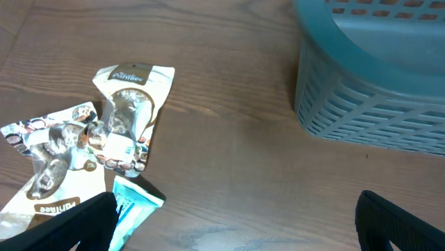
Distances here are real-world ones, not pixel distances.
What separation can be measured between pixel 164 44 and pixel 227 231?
38.2cm

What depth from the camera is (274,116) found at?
1.335 feet

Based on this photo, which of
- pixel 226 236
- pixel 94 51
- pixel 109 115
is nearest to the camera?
pixel 226 236

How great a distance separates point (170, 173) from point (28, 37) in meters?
0.481

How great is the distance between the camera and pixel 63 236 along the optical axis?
7.0 cm

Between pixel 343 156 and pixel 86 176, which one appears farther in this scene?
pixel 86 176

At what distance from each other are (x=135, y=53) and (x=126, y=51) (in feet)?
0.070

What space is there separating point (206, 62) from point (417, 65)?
36.7cm

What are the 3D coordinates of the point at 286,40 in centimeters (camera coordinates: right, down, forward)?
(12.3, -17.1, 45.0)

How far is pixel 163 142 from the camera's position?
0.415 metres

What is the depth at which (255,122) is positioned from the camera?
40.8 cm

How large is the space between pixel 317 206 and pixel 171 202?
23.9 cm

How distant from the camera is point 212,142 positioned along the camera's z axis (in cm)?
40.5

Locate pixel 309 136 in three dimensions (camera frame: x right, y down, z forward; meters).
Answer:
(0.148, 0.019, 0.390)

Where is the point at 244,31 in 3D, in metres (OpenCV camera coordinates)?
(0.041, -0.193, 0.465)

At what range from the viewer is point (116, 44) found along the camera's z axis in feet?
1.608

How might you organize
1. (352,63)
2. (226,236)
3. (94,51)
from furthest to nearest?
(94,51), (226,236), (352,63)

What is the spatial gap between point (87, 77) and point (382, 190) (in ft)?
1.928

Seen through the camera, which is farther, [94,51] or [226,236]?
[94,51]

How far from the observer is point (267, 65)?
437 millimetres

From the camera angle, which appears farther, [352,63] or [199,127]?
[199,127]

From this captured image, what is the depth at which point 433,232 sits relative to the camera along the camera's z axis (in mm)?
63

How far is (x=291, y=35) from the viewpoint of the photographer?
45.2cm
